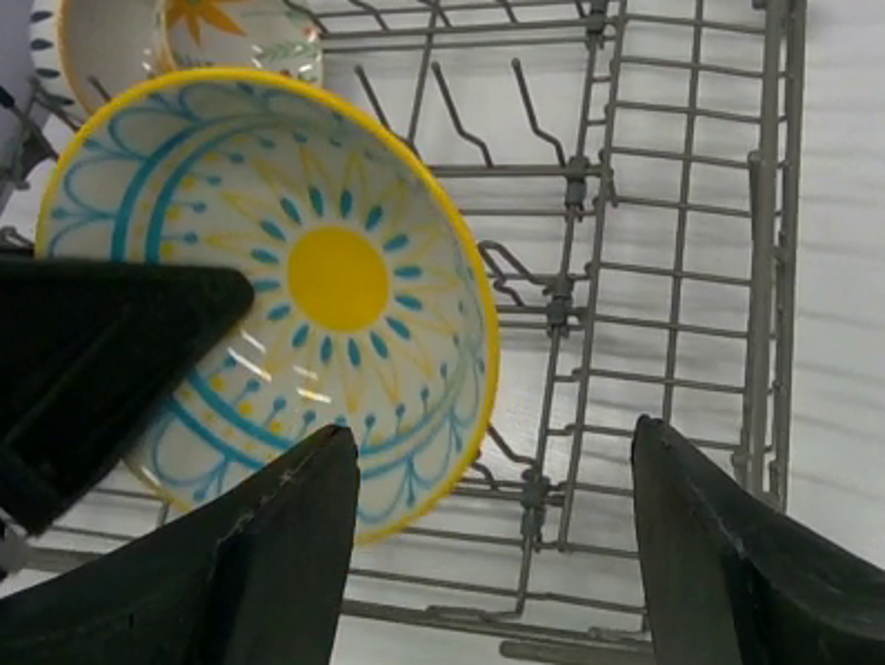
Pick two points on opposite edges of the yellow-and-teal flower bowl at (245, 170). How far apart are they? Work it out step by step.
True size ≈ 11.7 cm
Edges: (181, 72), (379, 536)
Size in pixels = √((379 - 181)² + (536 - 72)²) = 504 px
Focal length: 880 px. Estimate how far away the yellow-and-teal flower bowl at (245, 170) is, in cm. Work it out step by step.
Distance from the camera = focal length × true size / size in pixels = 880 × 11.7 / 504 = 20.4 cm
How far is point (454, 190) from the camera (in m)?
0.525
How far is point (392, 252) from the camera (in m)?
0.238
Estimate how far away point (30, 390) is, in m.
0.207
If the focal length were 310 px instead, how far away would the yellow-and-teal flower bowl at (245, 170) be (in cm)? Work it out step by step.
Distance from the camera = focal length × true size / size in pixels = 310 × 11.7 / 504 = 7.2 cm
